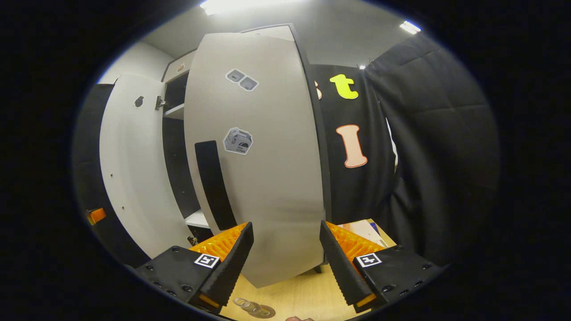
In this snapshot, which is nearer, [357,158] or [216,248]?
[216,248]

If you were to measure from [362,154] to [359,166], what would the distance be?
0.303 feet

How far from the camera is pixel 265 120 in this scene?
0.854 ft

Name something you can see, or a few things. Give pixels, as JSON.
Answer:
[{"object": "table", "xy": [303, 296]}, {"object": "bottle", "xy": [250, 306]}]

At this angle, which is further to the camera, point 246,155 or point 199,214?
point 199,214

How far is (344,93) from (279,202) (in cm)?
95.6

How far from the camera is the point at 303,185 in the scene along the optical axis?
0.30 metres

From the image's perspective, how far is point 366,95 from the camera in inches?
33.00

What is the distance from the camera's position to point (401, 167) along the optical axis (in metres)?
0.77

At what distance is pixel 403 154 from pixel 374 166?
0.24 meters

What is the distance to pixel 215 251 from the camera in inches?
3.00

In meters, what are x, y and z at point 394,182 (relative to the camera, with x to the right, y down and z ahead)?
(0.834, 0.162, 0.861)

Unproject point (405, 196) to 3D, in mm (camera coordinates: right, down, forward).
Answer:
(830, 263, 712)

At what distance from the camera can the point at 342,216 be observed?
87.3 centimetres

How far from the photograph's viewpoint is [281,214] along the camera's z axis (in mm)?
295

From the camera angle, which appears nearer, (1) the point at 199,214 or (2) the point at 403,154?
(1) the point at 199,214

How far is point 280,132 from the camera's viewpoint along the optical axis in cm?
27.1

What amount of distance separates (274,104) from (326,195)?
256 mm
